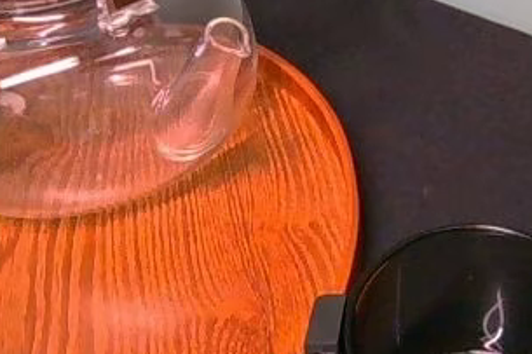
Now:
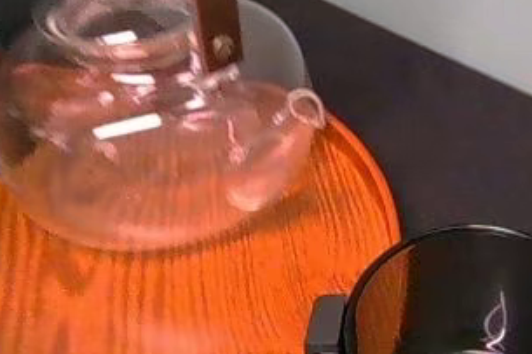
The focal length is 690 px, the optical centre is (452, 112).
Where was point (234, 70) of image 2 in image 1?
[150, 3]
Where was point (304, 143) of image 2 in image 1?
[233, 79]
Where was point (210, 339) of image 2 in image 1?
[144, 306]
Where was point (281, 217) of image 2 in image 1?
[226, 169]
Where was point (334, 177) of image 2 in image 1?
[284, 123]
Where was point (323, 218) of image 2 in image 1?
[273, 168]
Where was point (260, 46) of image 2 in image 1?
out of view
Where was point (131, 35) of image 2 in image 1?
out of view
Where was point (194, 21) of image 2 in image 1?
out of view
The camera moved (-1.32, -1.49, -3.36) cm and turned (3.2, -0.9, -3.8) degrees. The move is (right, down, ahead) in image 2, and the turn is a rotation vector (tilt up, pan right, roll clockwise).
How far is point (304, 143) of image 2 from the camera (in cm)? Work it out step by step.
In image 1: (233, 79)
Lens distortion: small
Without the rotation = (233, 79) rotated by (-3.2, 0.9, 3.8) degrees = (247, 104)
Disparity in x = 247 − 304 = -57 px
Pixels from centre = 247 − 452 = -205 px
Depth = (focal length × move right − pixels from centre × move ahead) ÷ disparity = (690 × (-1.32) − (-205) × (-3.36)) ÷ (-57) = (-910.8 − 688.8) ÷ (-57) = -1599.6 ÷ (-57) = 28.1 cm
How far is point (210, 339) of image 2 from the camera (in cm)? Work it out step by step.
In image 1: (144, 306)
Lens distortion: small
Without the rotation = (144, 306) rotated by (-3.2, 0.9, 3.8) degrees = (138, 326)
Disparity in x = 138 − 210 = -72 px
Pixels from centre = 138 − 452 = -314 px
Depth = (focal length × move right − pixels from centre × move ahead) ÷ disparity = (690 × (-1.32) − (-314) × (-3.36)) ÷ (-72) = (-910.8 − 1055.04) ÷ (-72) = -1965.84 ÷ (-72) = 27.3 cm
